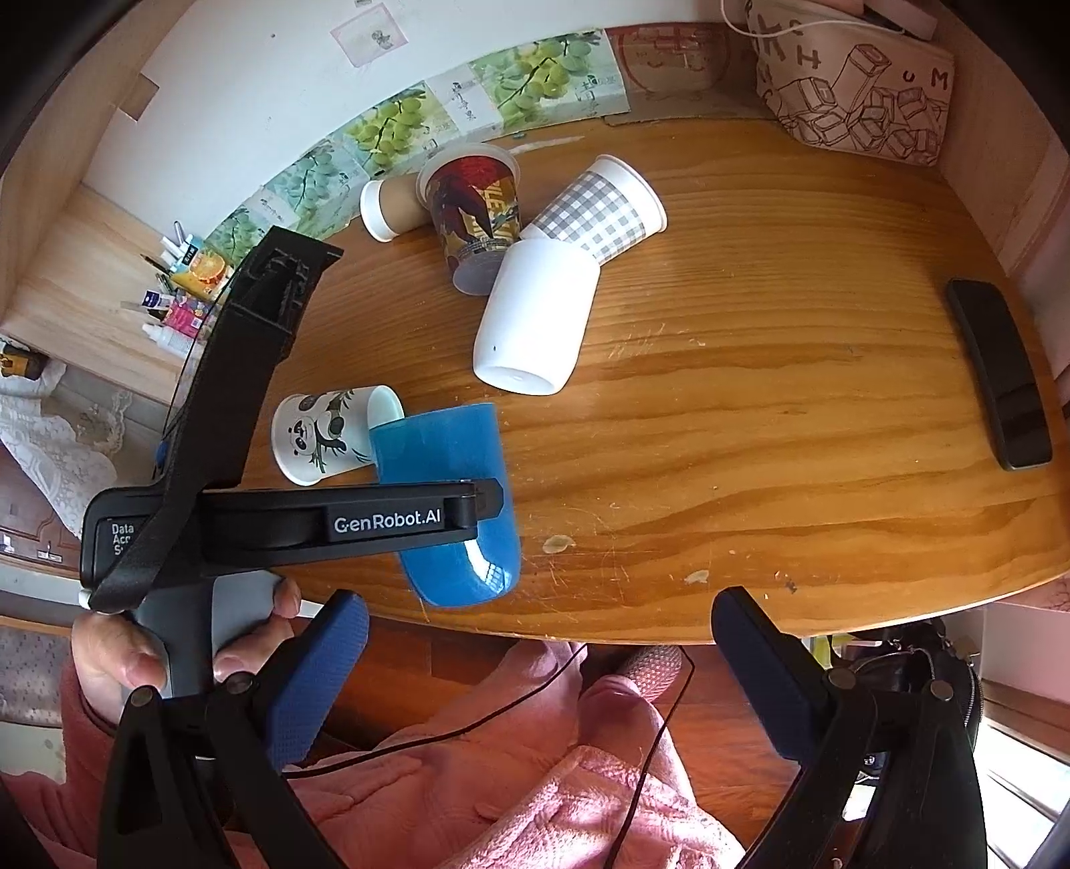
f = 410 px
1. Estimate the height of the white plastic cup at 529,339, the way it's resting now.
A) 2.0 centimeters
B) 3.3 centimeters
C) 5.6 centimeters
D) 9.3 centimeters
C
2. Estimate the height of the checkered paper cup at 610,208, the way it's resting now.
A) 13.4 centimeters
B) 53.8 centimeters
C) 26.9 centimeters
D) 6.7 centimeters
D
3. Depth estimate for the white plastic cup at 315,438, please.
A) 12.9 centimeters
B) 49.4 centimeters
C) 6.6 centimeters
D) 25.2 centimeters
D
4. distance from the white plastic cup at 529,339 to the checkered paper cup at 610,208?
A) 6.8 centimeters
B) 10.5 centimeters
B
